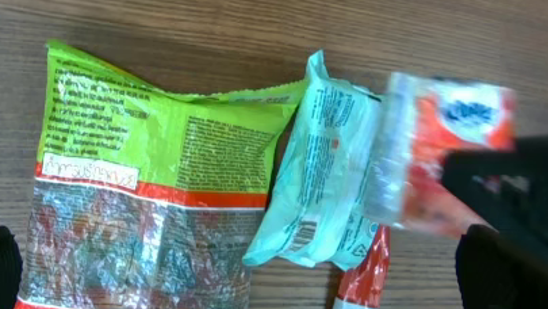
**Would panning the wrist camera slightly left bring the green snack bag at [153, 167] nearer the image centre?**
Yes.

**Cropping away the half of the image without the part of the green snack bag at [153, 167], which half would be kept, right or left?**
Left.

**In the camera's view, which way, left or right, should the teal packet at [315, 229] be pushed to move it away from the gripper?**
Right.

